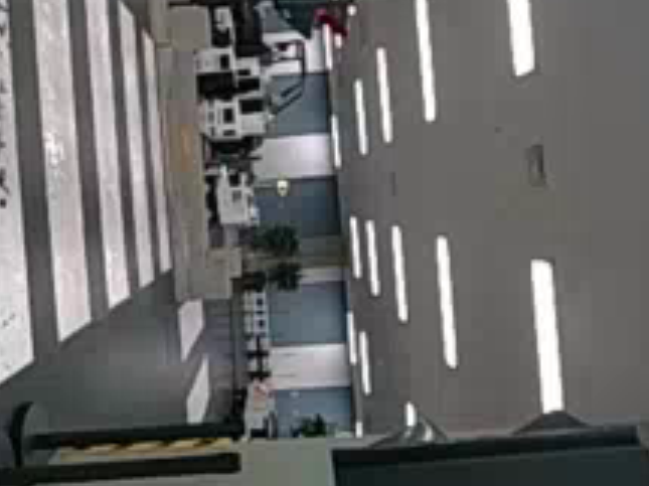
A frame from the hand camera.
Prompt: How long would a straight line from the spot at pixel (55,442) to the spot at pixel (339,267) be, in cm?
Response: 1184.5 cm

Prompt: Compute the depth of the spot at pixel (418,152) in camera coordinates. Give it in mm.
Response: 7328 mm

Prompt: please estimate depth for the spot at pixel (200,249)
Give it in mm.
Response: 7477 mm

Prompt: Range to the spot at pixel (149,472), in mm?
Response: 2203 mm

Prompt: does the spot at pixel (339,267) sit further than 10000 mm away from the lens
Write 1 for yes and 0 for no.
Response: 1

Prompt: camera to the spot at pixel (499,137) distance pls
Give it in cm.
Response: 481.7 cm

